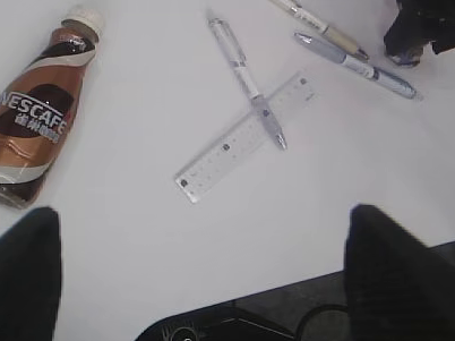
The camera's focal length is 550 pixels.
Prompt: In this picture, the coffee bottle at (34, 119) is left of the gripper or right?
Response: Left.

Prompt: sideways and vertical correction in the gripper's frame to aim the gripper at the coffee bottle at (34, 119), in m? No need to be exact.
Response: You'd move 0.12m left and 0.08m down.

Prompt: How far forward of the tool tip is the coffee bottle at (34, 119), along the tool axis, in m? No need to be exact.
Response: 0.26m more.

